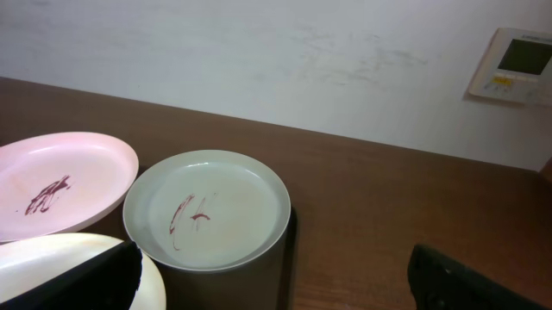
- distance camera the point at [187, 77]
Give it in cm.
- It's roughly 60.4 cm from the lens.
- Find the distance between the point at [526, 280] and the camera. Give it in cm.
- Approximately 33.3 cm.
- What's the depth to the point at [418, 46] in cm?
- It's about 53.6 cm away.
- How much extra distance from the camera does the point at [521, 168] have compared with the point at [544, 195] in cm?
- It's 10.0 cm deeper.
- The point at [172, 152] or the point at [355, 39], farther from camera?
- I'd go with the point at [355, 39].
